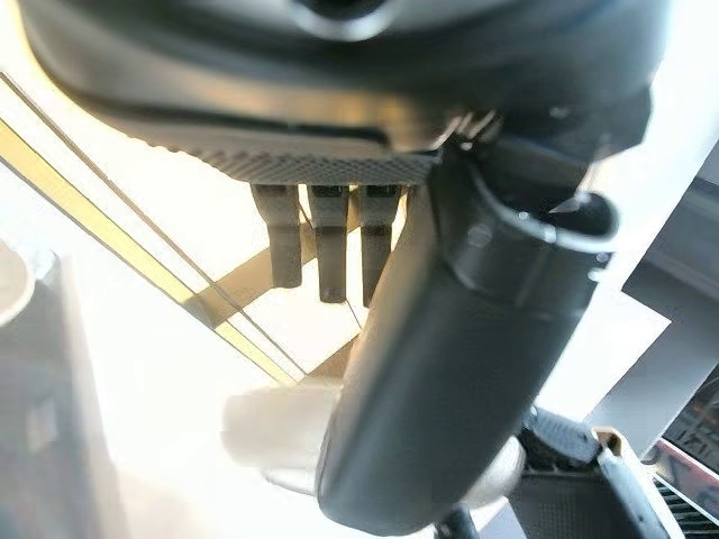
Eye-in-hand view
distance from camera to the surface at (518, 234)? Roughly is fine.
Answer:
50 millimetres
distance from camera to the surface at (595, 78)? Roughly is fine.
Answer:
50 millimetres
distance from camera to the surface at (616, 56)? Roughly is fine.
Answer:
48 millimetres
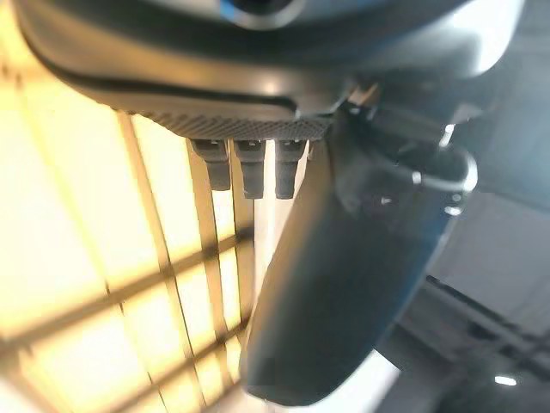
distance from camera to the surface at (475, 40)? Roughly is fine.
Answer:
43 millimetres
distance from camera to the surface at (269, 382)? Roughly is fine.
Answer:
76 millimetres
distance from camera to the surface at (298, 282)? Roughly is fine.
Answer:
65 millimetres
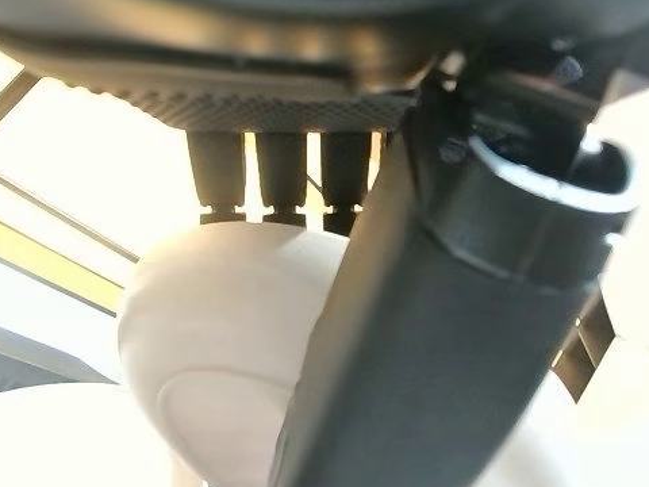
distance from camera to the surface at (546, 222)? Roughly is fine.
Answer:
46 millimetres
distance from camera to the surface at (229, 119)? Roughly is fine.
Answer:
75 millimetres
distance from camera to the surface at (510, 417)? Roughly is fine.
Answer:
60 millimetres
